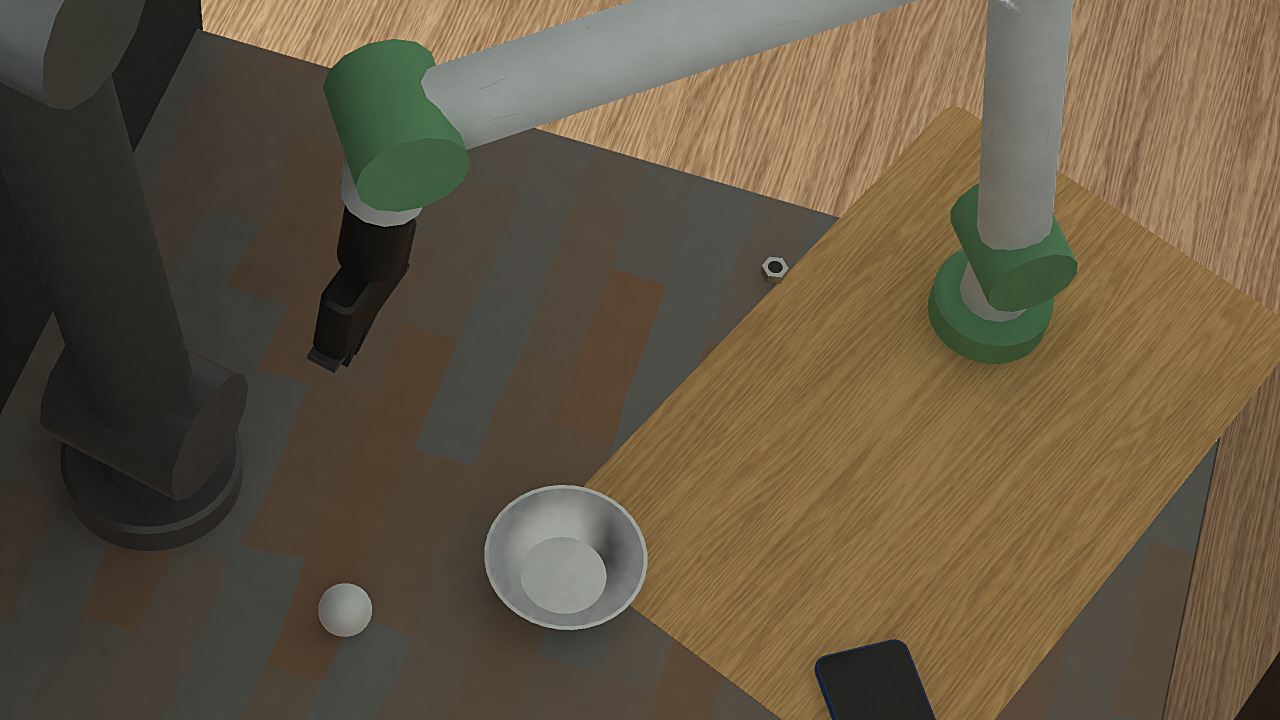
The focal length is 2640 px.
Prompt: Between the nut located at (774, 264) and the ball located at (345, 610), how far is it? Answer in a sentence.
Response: A straight line from the ball located at (345, 610) to the nut located at (774, 264) would be 0.49 m long.

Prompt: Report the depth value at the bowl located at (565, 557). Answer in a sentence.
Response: In this image, the depth of the bowl located at (565, 557) is roughly 2.02 m.

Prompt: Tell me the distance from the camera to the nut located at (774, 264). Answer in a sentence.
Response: Judging by eye, the nut located at (774, 264) is 2.19 m from the camera.

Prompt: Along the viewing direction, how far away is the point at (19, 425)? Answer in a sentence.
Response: The range from the camera to the point at (19, 425) is 2.05 m.

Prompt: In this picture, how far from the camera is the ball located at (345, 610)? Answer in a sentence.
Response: The distance between the camera and the ball located at (345, 610) comes out to 1.95 m.

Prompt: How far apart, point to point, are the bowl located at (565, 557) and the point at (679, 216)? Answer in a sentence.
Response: The segment joining the bowl located at (565, 557) and the point at (679, 216) has a length of 0.34 m.

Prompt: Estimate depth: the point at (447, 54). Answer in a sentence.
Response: The point at (447, 54) is at a depth of 3.22 m.

